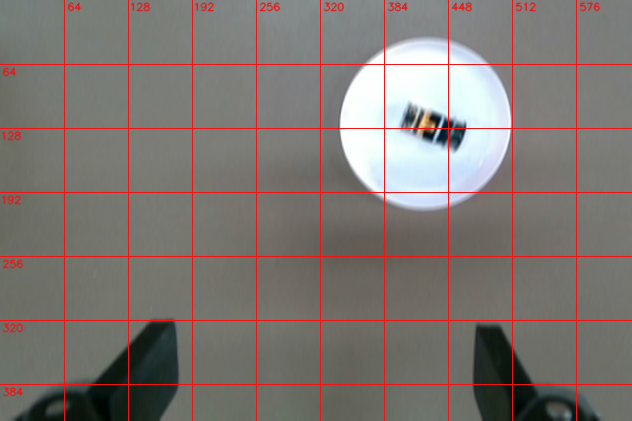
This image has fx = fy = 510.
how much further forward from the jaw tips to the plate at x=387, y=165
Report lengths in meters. 0.409 metres
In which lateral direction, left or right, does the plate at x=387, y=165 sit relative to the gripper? right
